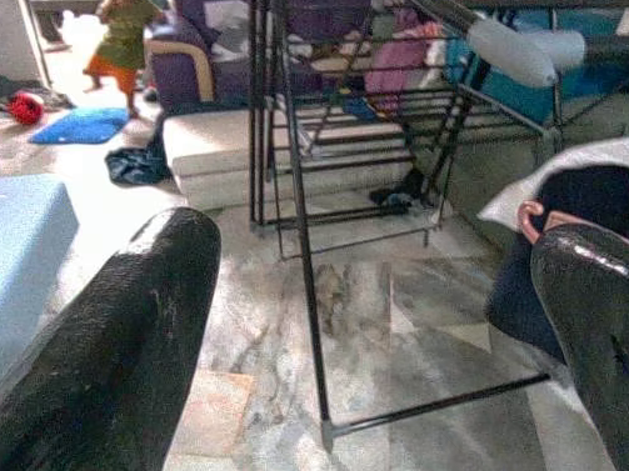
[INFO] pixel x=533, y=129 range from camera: 108 cm.
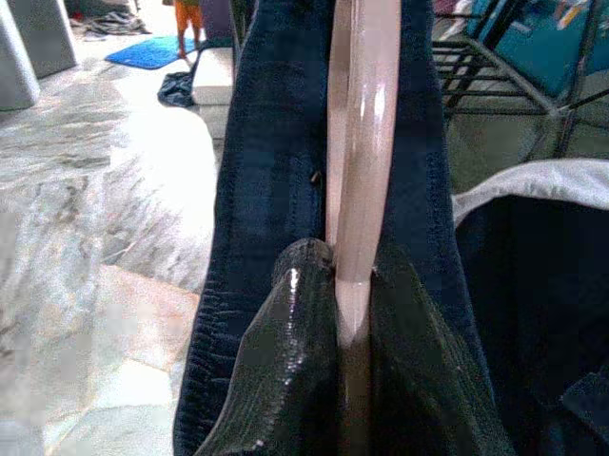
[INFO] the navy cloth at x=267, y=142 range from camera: 13 cm.
